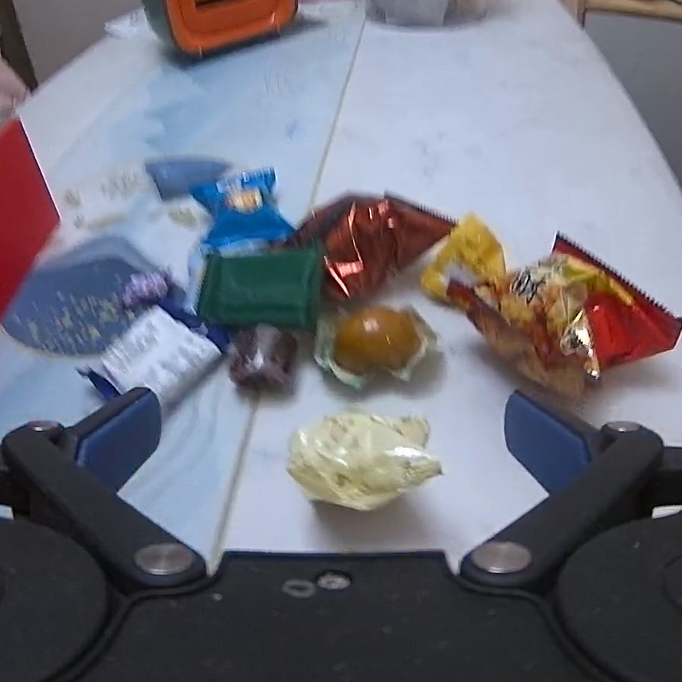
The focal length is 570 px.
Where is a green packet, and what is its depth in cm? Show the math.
Location: (272, 287)
Opposite edges: (258, 323), (261, 252)
Span in pixels = √((261 - 258)² + (323 - 252)²) = 71 px
Actual span ≈ 4.3 cm
Distance = focal length · actual span / span in pixels = 570 · 4.3 / 71 = 34.5 cm
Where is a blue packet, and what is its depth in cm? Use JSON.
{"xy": [242, 211], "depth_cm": 38.8}
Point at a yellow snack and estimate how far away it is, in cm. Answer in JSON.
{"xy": [472, 255], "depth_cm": 32.5}
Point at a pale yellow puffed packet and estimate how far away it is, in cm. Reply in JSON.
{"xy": [354, 460], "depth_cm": 22.0}
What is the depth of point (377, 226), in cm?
33.5
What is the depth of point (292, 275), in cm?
32.3
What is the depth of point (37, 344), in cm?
35.3
